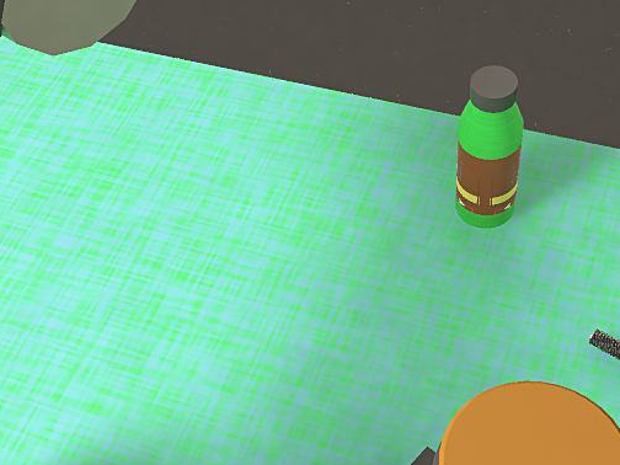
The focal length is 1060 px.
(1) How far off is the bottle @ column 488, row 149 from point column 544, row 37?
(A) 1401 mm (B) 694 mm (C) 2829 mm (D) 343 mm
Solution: A
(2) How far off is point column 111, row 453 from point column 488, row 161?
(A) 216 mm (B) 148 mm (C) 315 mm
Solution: C
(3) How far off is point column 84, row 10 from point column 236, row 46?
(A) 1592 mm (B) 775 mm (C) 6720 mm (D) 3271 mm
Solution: A
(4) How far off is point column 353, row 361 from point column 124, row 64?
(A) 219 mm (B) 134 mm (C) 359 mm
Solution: C
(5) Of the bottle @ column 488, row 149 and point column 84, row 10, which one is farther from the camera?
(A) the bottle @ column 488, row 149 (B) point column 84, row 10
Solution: A
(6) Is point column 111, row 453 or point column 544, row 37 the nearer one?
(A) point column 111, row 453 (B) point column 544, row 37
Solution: A
